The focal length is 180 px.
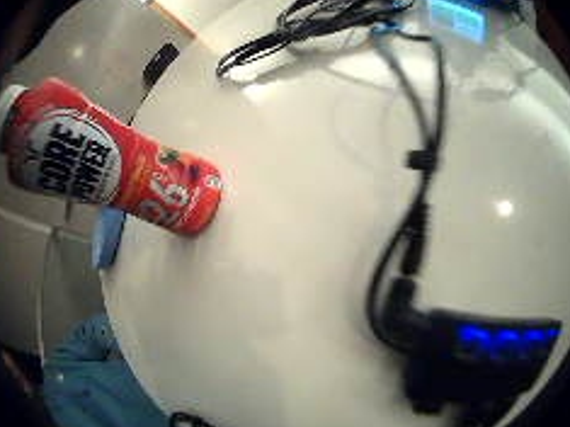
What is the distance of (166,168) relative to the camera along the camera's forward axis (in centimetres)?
9.8

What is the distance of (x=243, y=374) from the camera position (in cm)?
8.5

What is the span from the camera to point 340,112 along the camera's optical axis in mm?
108

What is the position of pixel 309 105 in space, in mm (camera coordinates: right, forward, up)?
(18, 123, 80)

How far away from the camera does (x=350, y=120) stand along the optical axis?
102 mm

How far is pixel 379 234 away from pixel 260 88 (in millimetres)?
174

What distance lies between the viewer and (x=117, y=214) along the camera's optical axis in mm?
237

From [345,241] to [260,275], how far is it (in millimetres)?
50

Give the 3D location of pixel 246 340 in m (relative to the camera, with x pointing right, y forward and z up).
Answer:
(-0.022, 0.091, -0.074)

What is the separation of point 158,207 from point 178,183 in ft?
0.065

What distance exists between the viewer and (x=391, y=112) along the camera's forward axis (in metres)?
0.090

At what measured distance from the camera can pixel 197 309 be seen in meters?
0.114

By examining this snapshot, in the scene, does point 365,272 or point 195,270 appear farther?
point 195,270

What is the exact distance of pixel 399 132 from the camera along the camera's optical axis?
0.085 metres

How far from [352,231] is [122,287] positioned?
0.972ft

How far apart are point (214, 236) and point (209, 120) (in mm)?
143

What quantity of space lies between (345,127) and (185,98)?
1.014 ft

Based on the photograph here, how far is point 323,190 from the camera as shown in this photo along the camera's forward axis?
97 mm

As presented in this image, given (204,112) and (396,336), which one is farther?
(204,112)

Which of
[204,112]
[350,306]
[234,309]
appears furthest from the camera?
[204,112]

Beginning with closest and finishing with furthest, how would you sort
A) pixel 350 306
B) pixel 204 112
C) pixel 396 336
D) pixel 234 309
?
pixel 396 336
pixel 350 306
pixel 234 309
pixel 204 112

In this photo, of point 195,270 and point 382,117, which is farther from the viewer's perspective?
point 195,270

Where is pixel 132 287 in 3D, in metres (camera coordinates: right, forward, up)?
(-0.190, 0.173, -0.093)
